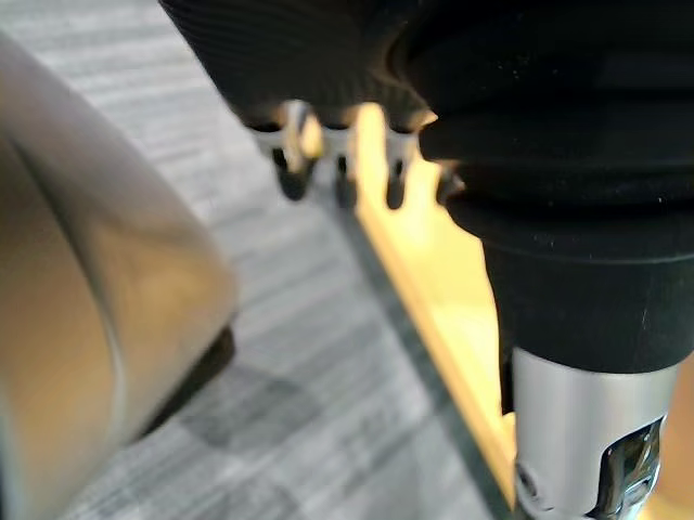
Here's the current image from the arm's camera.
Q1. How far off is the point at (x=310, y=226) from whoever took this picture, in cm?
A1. Around 51.6 centimetres.

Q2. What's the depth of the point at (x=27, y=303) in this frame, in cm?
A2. Around 7.7 centimetres.

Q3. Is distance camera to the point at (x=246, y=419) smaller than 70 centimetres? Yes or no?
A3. Yes.

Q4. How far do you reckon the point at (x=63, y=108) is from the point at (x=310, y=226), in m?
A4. Around 0.402 metres.

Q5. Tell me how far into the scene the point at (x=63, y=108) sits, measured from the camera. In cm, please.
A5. Around 11.5 centimetres.

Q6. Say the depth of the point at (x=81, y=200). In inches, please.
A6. Around 3.8 inches.

